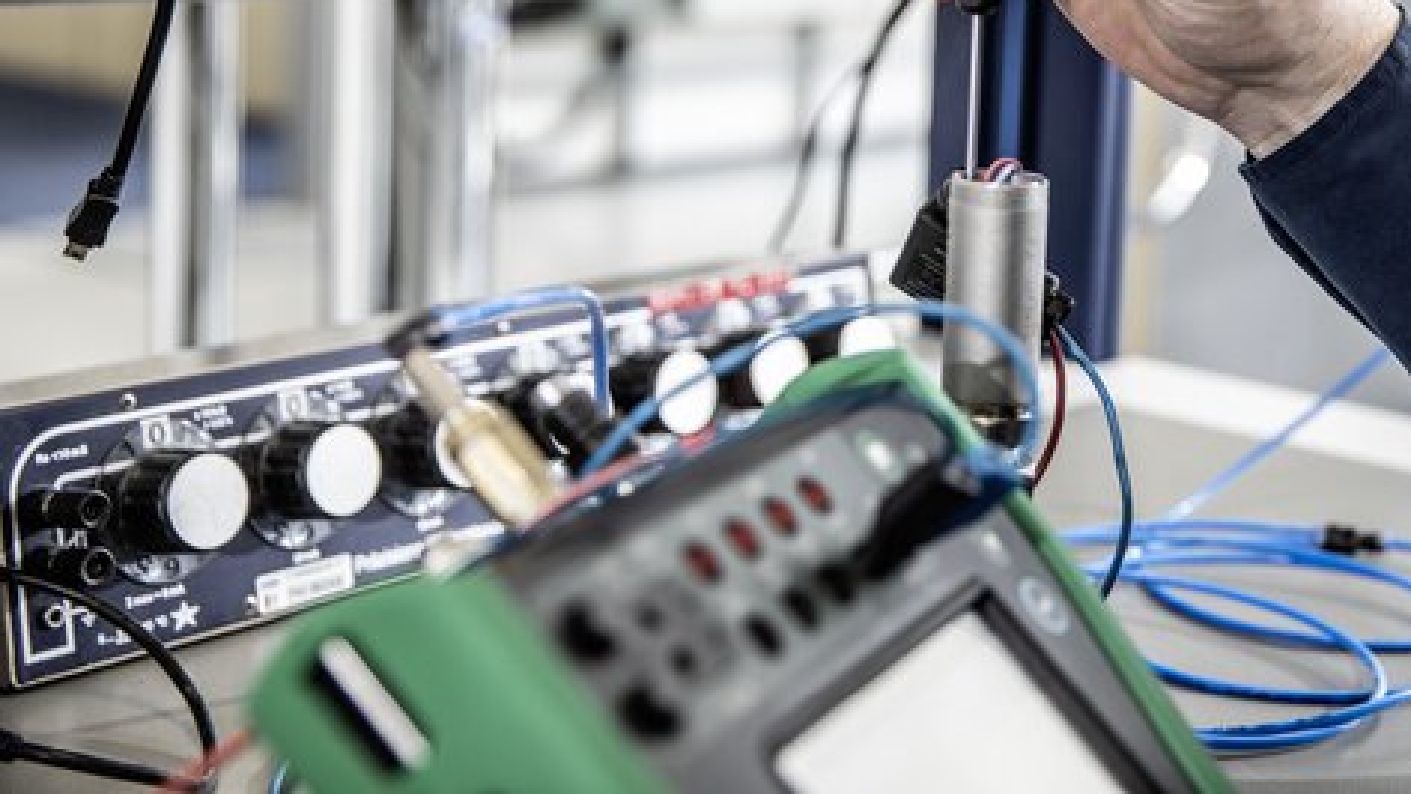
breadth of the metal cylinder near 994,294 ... 3.3 centimetres
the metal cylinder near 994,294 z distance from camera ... 114.2 centimetres
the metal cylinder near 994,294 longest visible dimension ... 9.0 centimetres
